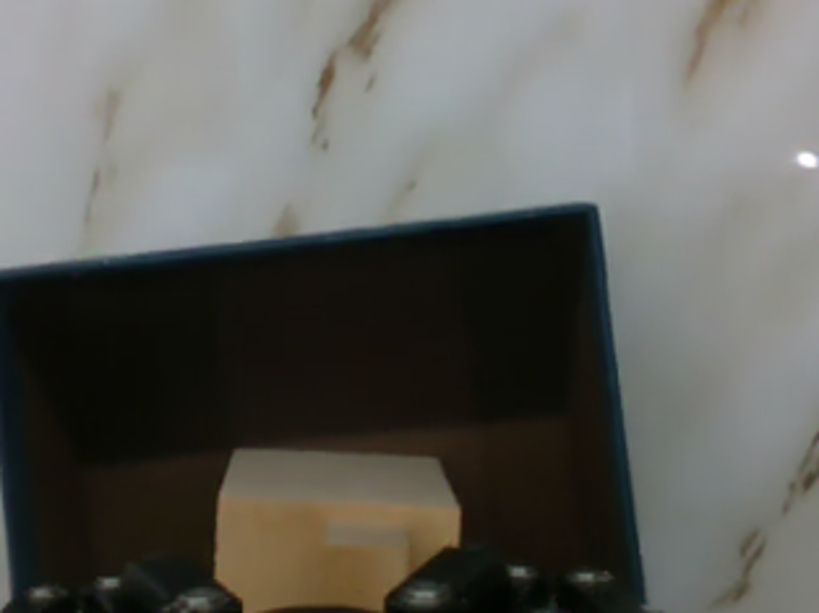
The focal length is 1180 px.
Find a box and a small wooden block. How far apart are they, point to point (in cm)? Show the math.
Box: at (392, 340), depth: about 34.0 cm
Small wooden block: at (335, 517), depth: about 28.0 cm
Offset across the image: about 4.1 cm
Depth offset = 34.0 - 28.0 = 6.0 cm
Straight-line distance = sqrt(offset across the image^2 + depth offset^2) = sqrt(4.1^2 + 6.0^2) = 7.3 cm
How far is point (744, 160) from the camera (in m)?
0.341
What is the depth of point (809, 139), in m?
0.340
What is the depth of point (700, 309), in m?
0.342
